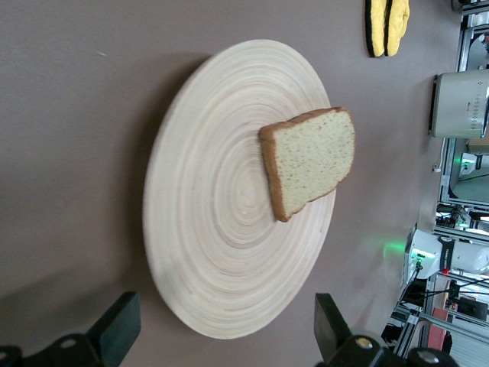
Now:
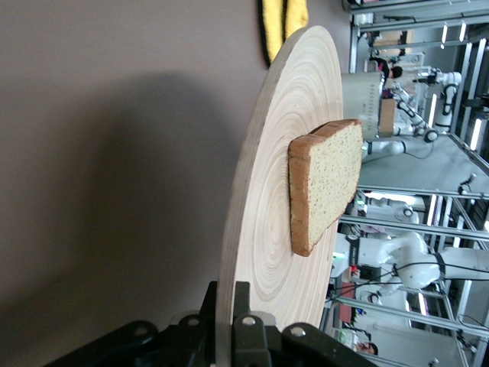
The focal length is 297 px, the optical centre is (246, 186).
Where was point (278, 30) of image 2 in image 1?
[381, 24]
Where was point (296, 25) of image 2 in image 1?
[398, 19]
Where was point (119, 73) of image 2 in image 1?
[281, 40]
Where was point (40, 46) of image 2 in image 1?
[253, 21]
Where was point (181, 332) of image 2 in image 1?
on the gripper
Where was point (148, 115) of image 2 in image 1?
hidden
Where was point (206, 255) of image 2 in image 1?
hidden
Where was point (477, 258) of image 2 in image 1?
out of view
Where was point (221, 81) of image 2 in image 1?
[335, 58]
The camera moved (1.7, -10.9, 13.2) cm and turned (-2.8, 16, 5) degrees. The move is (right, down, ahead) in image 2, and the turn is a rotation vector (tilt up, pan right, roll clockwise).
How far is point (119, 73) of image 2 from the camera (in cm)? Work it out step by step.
In image 1: (281, 40)
Lens distortion: small
Corrected for the turn = (281, 40) rotated by (2.8, -16, -5) degrees = (183, 21)
Shift in x = 183 - 119 = 64 px
Pixels from centre = 183 - 246 = -63 px
Depth = (focal length * move right - pixels from centre * move ahead) / shift = (297 * 1.7 - (-63) * 13.2) / 64 = (504.9 - (-831.6)) / 64 = 1336.5 / 64 = 20.9 cm
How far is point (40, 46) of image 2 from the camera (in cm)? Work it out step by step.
In image 1: (253, 21)
Lens distortion: small
Corrected for the turn = (253, 21) rotated by (2.8, -16, -5) degrees = (151, -2)
Shift in x = 151 - 40 = 111 px
Pixels from centre = 151 - 246 = -95 px
Depth = (focal length * move right - pixels from centre * move ahead) / shift = (297 * 1.7 - (-95) * 13.2) / 111 = (504.9 - (-1254)) / 111 = 1758.9 / 111 = 15.8 cm
